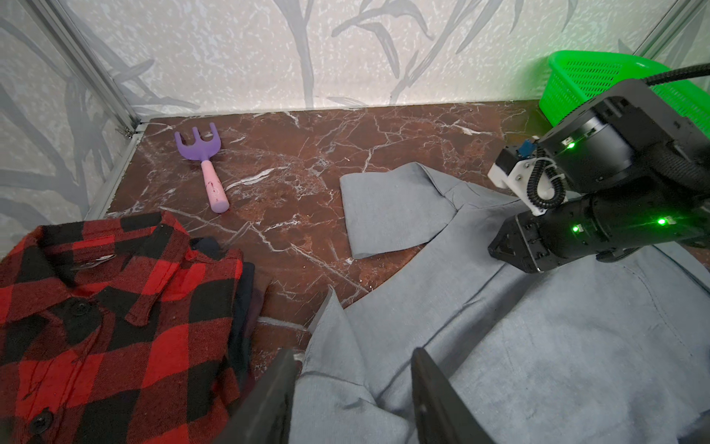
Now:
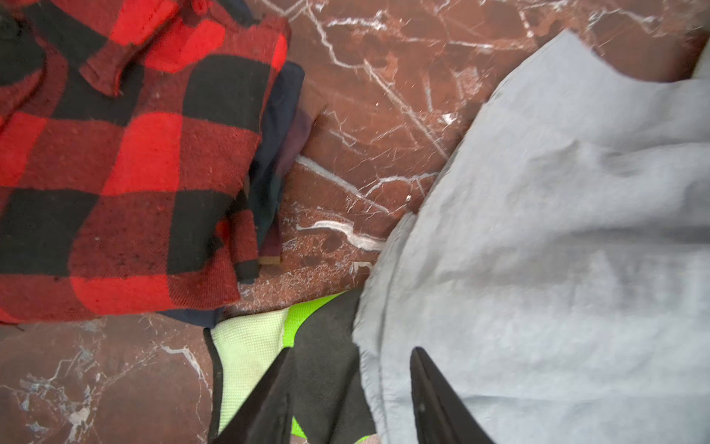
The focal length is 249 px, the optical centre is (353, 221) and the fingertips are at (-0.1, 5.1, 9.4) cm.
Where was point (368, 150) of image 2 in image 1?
[304, 297]
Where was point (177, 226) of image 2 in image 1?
[191, 389]
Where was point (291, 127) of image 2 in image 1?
[251, 302]
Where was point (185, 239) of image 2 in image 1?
[196, 396]
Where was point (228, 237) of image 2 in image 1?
[219, 389]
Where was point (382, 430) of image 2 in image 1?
out of view
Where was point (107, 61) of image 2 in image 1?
[141, 307]
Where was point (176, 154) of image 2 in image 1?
[186, 346]
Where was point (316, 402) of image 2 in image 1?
out of view
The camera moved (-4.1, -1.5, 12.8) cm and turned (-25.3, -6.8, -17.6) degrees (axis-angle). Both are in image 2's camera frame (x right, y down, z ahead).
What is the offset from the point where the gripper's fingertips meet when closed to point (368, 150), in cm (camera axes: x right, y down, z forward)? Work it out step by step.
Match in image 1: (304, 297)
Lens distortion: small
Without the rotation = (304, 297) rotated by (25.3, 6.8, 17.6) degrees = (332, 173)
Disparity in x = 332 − 368 = -36 px
Pixels from centre = 332 − 353 = -21 px
Depth = (focal length × move right − pixels from centre × move ahead) / disparity = (249 × (-4.1) − (-21) × 12.8) / (-36) = (-1020.9 − (-268.8)) / (-36) = -752.1 / (-36) = 20.9 cm
Right of the camera ≈ 1.2 cm
Down from the camera ≈ -5.5 cm
From the fingertips = (right, down, depth) − fingertips = (1.2, -5.5, 20.9) − (-0.1, 5.1, 9.4) = (1.3, -10.6, 11.5) cm
Would closing now pinch that exact spot? no
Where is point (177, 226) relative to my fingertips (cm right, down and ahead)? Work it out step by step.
Match in image 1: (191, 389)
Lens distortion: small
Without the rotation = (191, 389) rotated by (25.3, 6.8, 17.6) degrees = (227, 215)
Disparity in x = 227 − 177 = 50 px
Pixels from centre = 227 − 353 = -126 px
Depth = (focal length × move right − pixels from centre × move ahead) / disparity = (249 × (-4.1) − (-126) × 12.8) / 50 = (-1020.9 − (-1612.8)) / 50 = 591.9 / 50 = 11.8 cm
Right of the camera = (x − centre x) × depth / focal length = (177 − 353) × 11.8 / 249 = -8.3 cm
Down from the camera = (y − centre y) × depth / focal length = (226 − 221) × 11.8 / 249 = 0.2 cm
From the fingertips = (right, down, depth) − fingertips = (-8.3, 0.2, 11.8) − (-0.1, 5.1, 9.4) = (-8.2, -4.9, 2.4) cm
Would closing now pinch that exact spot? no
